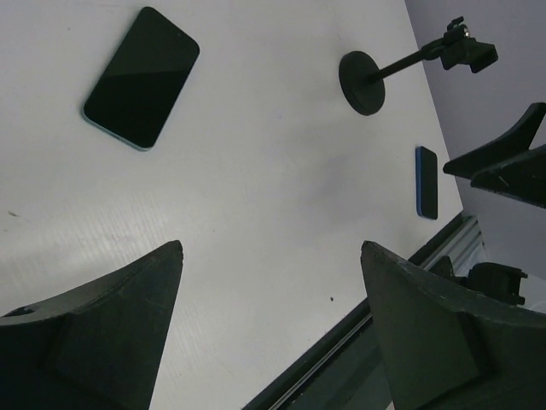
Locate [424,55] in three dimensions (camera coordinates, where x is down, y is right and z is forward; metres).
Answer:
(-0.226, 0.219, 0.486)

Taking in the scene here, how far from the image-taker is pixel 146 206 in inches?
12.92

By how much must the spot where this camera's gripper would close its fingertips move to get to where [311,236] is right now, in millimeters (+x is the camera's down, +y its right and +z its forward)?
(19, 52, 316)

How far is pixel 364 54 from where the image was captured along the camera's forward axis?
0.584 m

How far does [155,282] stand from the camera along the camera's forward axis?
0.389 ft

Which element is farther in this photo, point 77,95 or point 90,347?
point 77,95

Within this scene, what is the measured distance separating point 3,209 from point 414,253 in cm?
60.8

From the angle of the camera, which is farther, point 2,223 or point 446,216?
point 446,216

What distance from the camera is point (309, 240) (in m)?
0.461

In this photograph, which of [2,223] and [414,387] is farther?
[2,223]

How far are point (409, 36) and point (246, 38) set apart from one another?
0.472 meters

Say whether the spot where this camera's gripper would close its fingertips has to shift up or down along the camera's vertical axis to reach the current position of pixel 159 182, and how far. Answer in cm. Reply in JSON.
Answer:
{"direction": "up", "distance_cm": 4.5}

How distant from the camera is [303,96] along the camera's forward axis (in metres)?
0.491

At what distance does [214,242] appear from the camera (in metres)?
0.371

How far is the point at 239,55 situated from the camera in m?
0.425

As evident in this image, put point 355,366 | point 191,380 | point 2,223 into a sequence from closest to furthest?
point 2,223
point 191,380
point 355,366

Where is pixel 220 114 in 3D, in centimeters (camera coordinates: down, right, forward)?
(-11.3, -6.5, 39.6)

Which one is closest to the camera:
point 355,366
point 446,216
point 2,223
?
point 2,223

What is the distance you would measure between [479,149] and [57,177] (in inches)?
17.07

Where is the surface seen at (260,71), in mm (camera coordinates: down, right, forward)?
(-185, -19, 445)

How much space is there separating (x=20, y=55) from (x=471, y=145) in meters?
0.847

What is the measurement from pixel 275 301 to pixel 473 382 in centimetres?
35.6

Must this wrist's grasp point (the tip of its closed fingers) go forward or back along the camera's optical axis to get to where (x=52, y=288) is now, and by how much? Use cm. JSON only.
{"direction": "forward", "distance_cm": 12.3}

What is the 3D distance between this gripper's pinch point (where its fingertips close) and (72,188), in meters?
0.228

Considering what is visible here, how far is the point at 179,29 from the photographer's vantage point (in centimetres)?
36.5

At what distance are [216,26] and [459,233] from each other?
668mm

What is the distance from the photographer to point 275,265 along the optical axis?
0.419 metres
